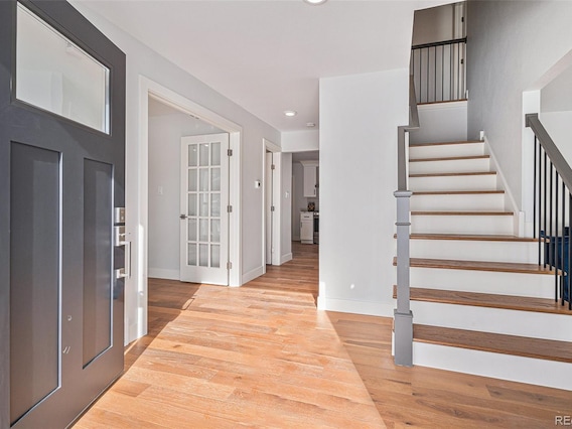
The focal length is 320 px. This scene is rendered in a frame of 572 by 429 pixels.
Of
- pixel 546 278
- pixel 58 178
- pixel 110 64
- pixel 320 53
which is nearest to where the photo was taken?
pixel 58 178

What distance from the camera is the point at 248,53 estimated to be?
2657 millimetres

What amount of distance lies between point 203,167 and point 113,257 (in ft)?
8.63

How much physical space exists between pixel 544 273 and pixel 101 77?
308 centimetres

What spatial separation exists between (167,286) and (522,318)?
3.78m

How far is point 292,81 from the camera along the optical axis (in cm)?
325

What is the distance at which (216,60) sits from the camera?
2812 millimetres

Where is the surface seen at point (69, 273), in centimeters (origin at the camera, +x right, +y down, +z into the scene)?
(-101, 28, 153)

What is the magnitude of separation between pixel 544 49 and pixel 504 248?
152cm

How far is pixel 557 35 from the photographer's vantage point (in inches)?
82.8

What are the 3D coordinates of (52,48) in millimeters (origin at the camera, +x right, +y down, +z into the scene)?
(-1071, -763, 1501)

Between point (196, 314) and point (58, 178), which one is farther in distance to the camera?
point (196, 314)

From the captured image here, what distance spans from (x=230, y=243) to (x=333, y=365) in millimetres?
2394

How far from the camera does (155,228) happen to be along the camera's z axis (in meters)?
4.70

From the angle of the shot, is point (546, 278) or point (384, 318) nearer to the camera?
point (546, 278)

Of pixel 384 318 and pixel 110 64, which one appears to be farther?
pixel 384 318

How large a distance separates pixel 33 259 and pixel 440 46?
20.2 feet

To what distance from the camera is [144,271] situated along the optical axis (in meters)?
2.66

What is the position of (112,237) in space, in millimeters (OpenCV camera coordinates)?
(-991, 130, 1850)

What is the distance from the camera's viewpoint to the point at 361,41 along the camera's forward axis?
2.44 m

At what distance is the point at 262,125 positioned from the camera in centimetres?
483

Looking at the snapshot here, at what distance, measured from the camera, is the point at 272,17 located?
2.13 meters

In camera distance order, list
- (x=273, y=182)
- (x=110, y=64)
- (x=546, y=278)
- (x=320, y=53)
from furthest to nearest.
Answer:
(x=273, y=182) → (x=320, y=53) → (x=546, y=278) → (x=110, y=64)
